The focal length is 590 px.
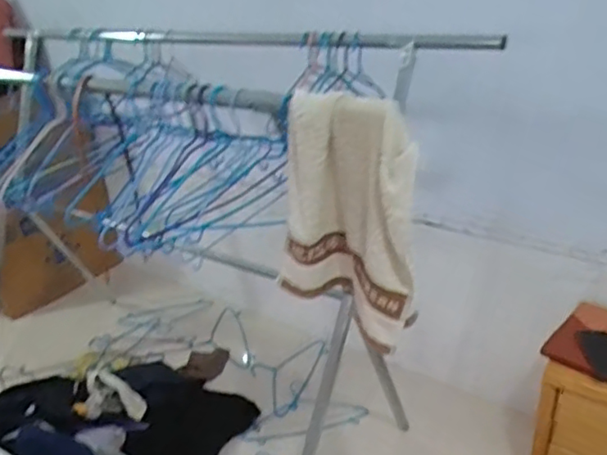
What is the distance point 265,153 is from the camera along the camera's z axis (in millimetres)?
1223

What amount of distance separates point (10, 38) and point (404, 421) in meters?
2.069

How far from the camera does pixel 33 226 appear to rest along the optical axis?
2459 mm

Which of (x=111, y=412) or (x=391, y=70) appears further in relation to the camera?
(x=111, y=412)

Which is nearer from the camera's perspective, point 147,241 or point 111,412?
point 147,241

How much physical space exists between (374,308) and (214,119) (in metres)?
0.431

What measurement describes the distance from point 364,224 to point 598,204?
3.619 ft

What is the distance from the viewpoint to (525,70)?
1707 millimetres

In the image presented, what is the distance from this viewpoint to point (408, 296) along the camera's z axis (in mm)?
929

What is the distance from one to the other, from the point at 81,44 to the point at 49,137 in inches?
29.57

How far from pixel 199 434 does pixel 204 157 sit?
123.3cm

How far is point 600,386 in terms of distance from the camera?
4.747 ft

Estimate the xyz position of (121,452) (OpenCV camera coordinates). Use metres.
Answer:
(-0.535, 0.664, 1.695)

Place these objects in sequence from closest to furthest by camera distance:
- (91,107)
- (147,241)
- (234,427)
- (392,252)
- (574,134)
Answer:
1. (392,252)
2. (147,241)
3. (91,107)
4. (574,134)
5. (234,427)

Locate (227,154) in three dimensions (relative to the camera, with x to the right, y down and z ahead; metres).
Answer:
(-0.154, -0.148, 1.176)

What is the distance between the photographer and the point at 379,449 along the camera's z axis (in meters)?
1.989

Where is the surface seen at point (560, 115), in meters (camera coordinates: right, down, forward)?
(0.730, -0.318, 1.721)

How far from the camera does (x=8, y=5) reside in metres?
2.313

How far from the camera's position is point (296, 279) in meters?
1.024

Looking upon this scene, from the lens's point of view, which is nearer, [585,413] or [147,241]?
[147,241]

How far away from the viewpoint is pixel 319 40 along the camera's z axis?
1.428 metres

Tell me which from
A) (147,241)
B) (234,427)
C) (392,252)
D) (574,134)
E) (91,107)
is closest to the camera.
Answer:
(392,252)

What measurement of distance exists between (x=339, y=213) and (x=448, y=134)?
998mm
